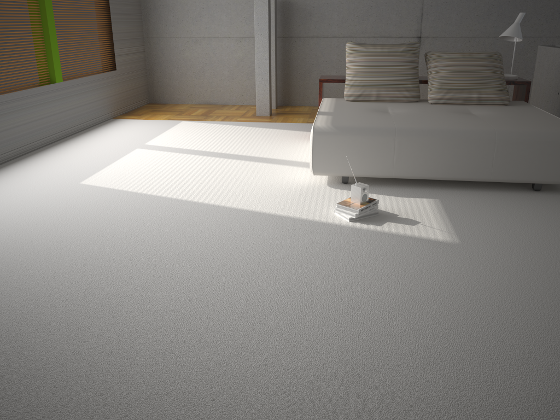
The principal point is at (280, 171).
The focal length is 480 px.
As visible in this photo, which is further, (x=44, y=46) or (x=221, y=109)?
(x=221, y=109)

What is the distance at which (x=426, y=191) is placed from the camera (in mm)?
3979

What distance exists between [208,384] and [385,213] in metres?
2.03

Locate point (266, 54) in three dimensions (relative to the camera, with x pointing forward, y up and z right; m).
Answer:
(6.86, 1.65, -0.20)

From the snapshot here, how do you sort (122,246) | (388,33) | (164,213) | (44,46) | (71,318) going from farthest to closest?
(388,33)
(44,46)
(164,213)
(122,246)
(71,318)

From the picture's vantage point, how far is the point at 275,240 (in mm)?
3107

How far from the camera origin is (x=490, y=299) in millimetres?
2432

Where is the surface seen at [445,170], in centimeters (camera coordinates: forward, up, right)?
(392, 1, 135)

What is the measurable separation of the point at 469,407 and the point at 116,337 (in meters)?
1.48

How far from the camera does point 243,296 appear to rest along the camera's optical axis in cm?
248

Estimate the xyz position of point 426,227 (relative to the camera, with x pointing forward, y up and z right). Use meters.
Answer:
(3.28, -0.38, 1.00)

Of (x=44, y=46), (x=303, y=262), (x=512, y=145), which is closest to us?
(x=303, y=262)

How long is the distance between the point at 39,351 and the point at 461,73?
14.5 feet

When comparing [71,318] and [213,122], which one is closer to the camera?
[71,318]

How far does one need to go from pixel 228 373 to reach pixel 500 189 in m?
2.97

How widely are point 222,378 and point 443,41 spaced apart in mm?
6703

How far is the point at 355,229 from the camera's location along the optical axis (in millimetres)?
3253

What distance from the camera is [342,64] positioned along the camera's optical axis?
768 centimetres

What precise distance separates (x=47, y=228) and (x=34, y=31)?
9.92ft

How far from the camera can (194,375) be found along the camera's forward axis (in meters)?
1.92

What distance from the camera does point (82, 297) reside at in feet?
8.14

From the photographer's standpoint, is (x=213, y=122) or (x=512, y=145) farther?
(x=213, y=122)

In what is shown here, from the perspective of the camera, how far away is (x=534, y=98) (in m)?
6.45
